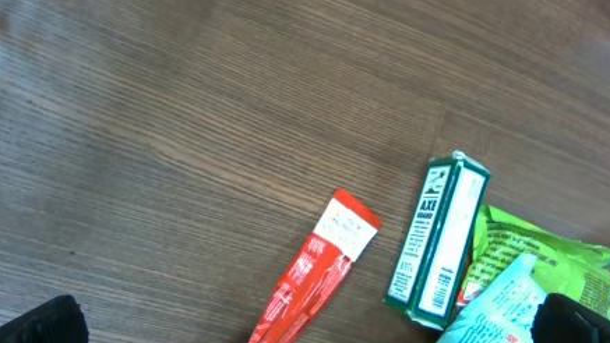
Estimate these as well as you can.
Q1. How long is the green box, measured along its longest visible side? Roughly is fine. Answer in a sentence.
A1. Based on the photo, the length of the green box is estimated at 96 millimetres.

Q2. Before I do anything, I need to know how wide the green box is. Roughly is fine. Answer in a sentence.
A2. Edge to edge, the green box spans 36 millimetres.

